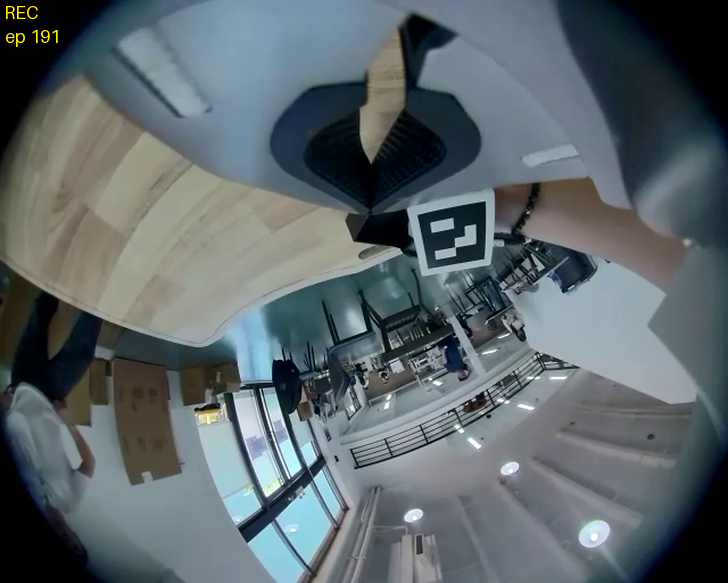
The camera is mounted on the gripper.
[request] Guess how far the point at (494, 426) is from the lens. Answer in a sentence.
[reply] It's about 4.00 m away.
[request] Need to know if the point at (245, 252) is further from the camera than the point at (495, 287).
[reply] no
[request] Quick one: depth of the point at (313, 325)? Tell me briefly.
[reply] Roughly 1.75 m.
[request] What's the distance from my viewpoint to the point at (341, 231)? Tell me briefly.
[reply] Depth: 0.31 m.
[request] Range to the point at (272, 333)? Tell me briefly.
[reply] About 1.56 m.
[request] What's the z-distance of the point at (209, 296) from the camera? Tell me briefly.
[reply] About 0.29 m from the camera.
